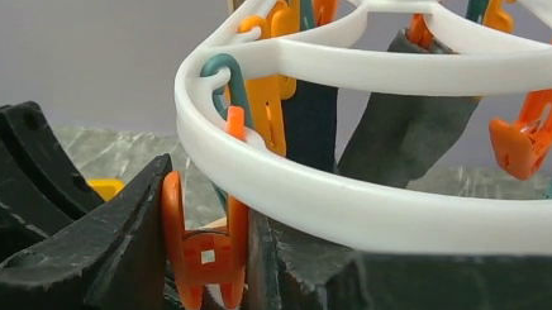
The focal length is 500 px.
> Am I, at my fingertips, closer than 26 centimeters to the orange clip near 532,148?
Yes.
